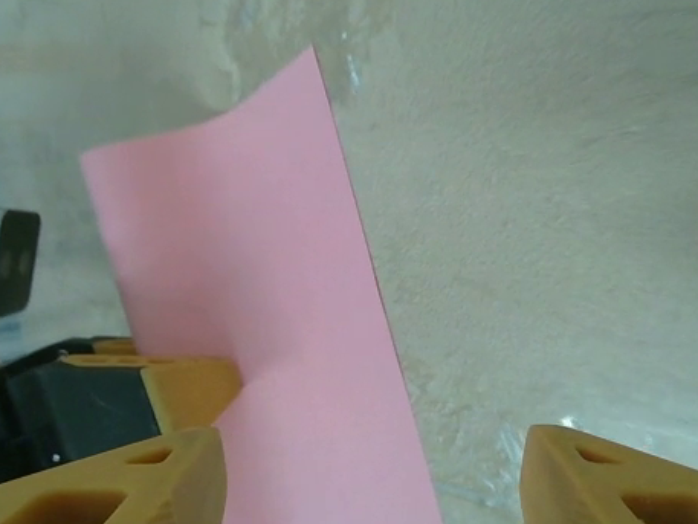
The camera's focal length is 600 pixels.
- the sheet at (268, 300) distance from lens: 24.2 cm
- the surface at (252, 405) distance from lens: 27.2 cm
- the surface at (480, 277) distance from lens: 16.0 cm
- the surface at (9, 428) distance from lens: 21.2 cm
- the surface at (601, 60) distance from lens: 12.4 cm
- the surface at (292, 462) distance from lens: 25.6 cm
